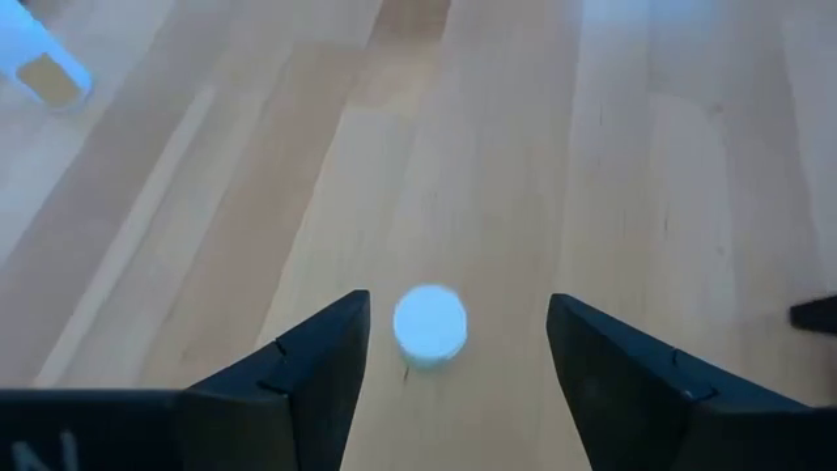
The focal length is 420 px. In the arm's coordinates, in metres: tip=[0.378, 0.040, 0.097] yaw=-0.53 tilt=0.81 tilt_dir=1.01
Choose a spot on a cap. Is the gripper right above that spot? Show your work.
Cap: pixel (429, 325)
Spot straight below the gripper: (447, 348)
Offset right in the picture ≈ -0.007 m
Offset up in the picture ≈ 0.008 m
Picture right, in the arm's axes = (cos(yaw), sin(yaw)) = (cos(-0.53), sin(-0.53)) = (0.863, -0.506)
Picture up, in the arm's axes = (-sin(yaw), cos(yaw)) = (0.506, 0.863)
Move = offset right × picture right + offset up × picture up = -0.007 × (0.863, -0.506) + 0.008 × (0.506, 0.863) = (-0.002, 0.010) m
Goal = tip + move = (0.378, 0.040) + (-0.002, 0.010) = (0.376, 0.050) m
Length of the move = √((-0.002)² + 0.010²) = 0.010 m
Lined up (within 0.02 m)? 0.010 < 0.02, so yes
